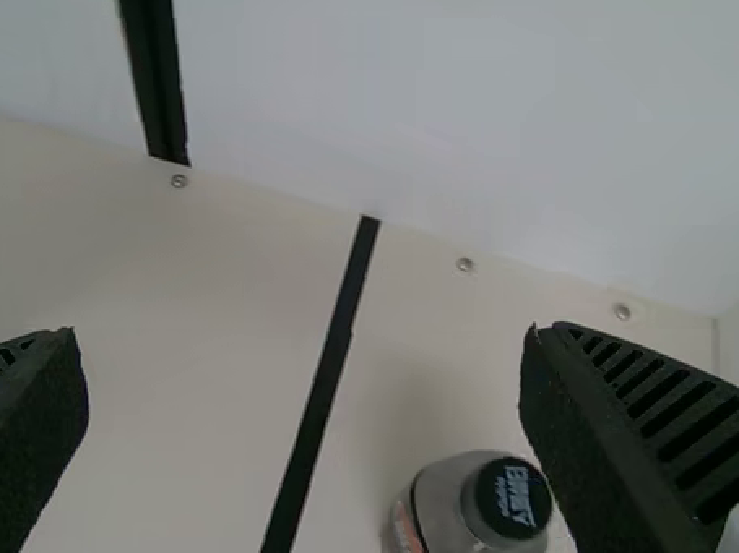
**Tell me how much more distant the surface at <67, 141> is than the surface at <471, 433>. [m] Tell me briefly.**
Around 0.075 m, I think.

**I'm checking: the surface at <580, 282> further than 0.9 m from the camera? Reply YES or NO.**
NO.

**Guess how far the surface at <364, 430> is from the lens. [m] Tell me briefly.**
Around 0.463 m.

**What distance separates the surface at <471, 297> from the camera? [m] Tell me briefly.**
Roughly 0.538 m.

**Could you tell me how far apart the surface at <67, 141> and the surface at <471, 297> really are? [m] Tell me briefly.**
Close to 0.374 m.

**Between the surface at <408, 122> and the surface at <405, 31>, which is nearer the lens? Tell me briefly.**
The nearer one is the surface at <405, 31>.

